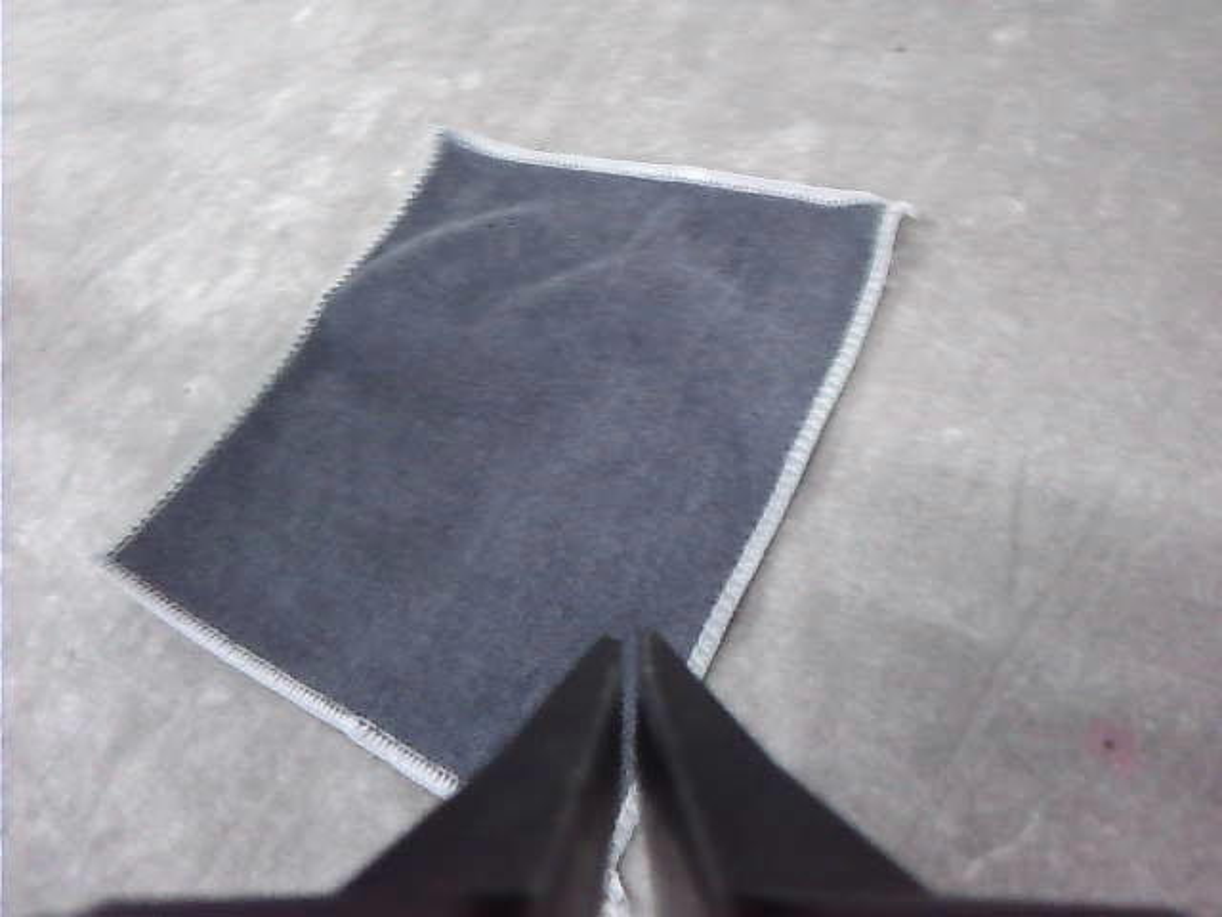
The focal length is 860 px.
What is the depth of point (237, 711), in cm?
29.0
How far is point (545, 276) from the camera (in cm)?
35.0
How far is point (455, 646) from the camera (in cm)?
27.5
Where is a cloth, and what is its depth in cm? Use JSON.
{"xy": [518, 419], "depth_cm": 31.6}
